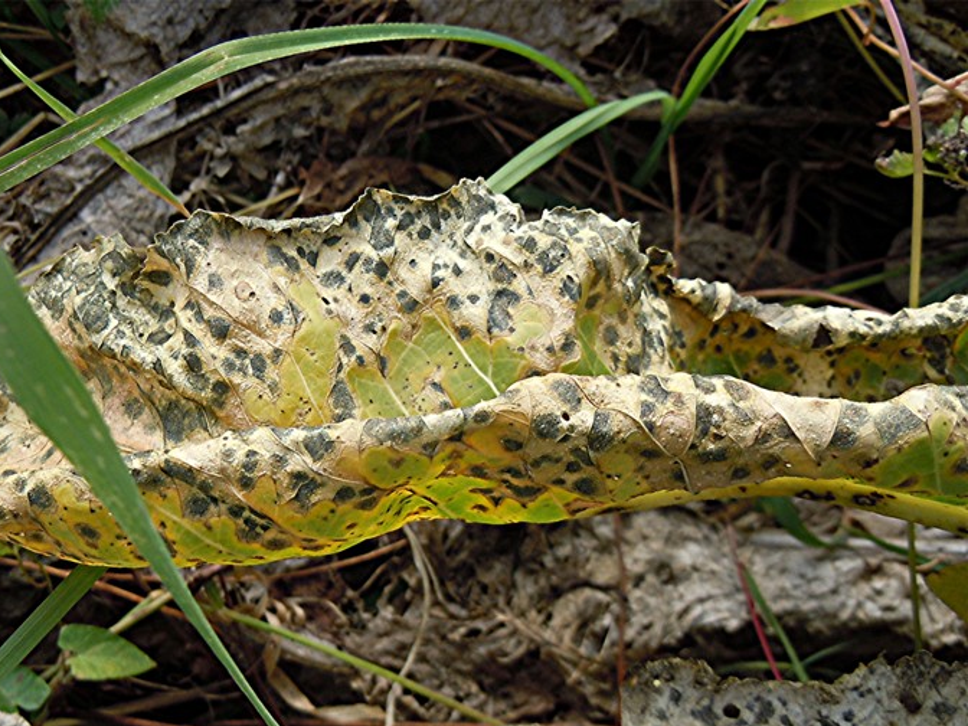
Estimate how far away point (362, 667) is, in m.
0.418
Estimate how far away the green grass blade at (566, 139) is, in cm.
46.0
